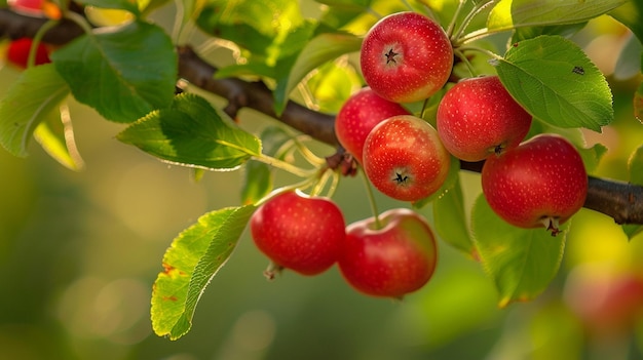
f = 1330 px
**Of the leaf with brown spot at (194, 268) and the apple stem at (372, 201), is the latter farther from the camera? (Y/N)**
Y.

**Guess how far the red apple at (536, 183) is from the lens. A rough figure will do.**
15 inches.

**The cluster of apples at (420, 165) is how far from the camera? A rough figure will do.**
14 inches.

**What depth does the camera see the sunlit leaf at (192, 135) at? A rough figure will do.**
16 inches.

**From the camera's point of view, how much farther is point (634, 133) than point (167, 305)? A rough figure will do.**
7 inches.

